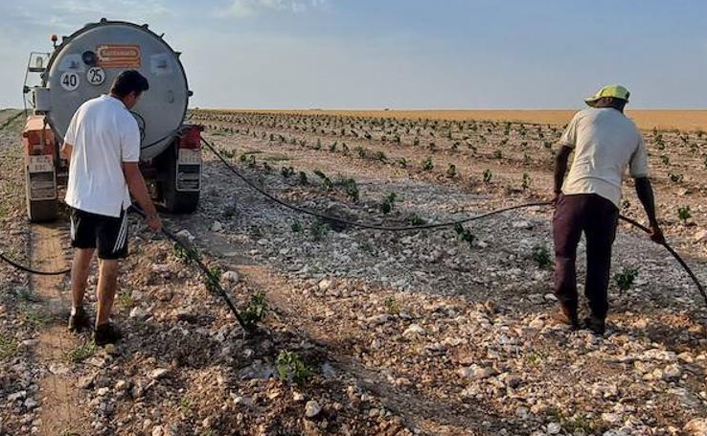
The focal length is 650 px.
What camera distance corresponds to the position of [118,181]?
5433 millimetres

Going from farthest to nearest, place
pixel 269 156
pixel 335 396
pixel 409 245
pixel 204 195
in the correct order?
pixel 269 156, pixel 204 195, pixel 409 245, pixel 335 396

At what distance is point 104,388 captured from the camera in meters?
4.88

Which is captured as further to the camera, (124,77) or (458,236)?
(458,236)

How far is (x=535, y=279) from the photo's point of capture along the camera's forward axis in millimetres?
8041

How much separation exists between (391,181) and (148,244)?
24.1ft

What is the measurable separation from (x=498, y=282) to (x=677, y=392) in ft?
8.85

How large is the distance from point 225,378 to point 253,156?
14863 mm

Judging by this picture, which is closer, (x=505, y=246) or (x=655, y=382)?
(x=655, y=382)

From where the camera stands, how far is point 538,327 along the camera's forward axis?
6.58m

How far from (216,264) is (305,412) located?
3666 mm

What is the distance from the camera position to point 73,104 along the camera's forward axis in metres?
8.91

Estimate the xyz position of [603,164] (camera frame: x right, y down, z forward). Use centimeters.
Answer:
(231, -51, 640)

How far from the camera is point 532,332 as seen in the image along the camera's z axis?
21.1 feet

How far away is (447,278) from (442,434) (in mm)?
3477

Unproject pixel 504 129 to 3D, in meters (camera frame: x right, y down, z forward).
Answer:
(7.87, -4.71, 35.50)

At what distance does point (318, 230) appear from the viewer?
9.53 m

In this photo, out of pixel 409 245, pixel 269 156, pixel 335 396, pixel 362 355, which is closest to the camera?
pixel 335 396

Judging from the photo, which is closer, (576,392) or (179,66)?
(576,392)

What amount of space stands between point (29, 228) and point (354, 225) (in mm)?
4986

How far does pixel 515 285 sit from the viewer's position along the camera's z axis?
309 inches

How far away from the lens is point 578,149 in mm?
6581

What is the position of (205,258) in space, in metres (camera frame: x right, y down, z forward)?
(-1.91, 0.52, 8.23)
